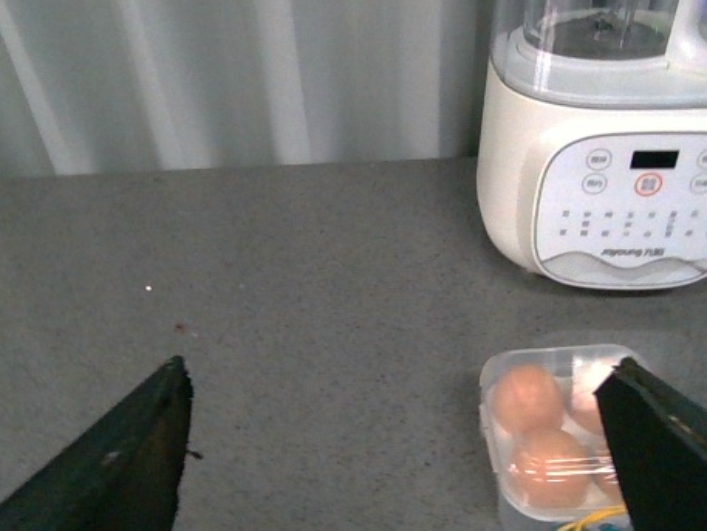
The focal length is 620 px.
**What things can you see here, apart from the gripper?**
White kitchen appliance, eggs in a clear plastic container, grey surface, pale curtain

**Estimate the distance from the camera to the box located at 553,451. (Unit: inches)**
About 12.9 inches

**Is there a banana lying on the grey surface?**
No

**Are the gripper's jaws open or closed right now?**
Open

